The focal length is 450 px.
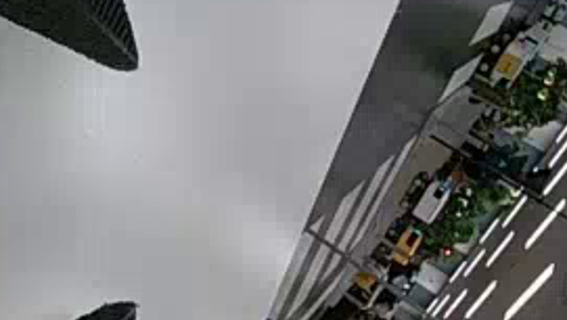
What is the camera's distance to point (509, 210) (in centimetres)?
755.5

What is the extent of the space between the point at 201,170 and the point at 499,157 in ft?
26.123

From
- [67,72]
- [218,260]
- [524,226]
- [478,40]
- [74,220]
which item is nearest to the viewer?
[67,72]

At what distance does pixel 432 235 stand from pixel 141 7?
7.924 meters

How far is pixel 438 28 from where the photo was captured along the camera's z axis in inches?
162.62

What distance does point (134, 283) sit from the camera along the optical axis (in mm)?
367

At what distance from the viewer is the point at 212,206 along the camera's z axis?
1.324 feet

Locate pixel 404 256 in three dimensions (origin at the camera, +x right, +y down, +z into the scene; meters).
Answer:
(2.075, 1.644, 7.520)

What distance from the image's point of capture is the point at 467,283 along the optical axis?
737.4 centimetres

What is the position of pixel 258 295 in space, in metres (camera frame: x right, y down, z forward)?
(-0.037, 0.207, 0.681)

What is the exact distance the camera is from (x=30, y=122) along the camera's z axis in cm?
21.1

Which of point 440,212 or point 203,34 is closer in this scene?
point 203,34

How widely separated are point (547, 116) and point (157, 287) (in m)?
8.238

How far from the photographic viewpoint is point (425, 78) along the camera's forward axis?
4.732 meters

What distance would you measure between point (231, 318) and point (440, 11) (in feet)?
12.663

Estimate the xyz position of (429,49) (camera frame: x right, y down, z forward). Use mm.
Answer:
(1399, -1055, 4278)

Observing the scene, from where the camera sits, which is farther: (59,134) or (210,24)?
(210,24)

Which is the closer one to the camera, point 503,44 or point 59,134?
point 59,134

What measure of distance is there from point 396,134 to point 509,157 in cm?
358.4

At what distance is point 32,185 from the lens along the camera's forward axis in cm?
23.1

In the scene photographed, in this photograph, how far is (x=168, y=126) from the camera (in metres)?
0.293

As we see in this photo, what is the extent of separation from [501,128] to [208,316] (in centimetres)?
785.5

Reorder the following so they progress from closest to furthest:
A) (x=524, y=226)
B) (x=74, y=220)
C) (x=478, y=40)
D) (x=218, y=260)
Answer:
(x=74, y=220), (x=218, y=260), (x=478, y=40), (x=524, y=226)
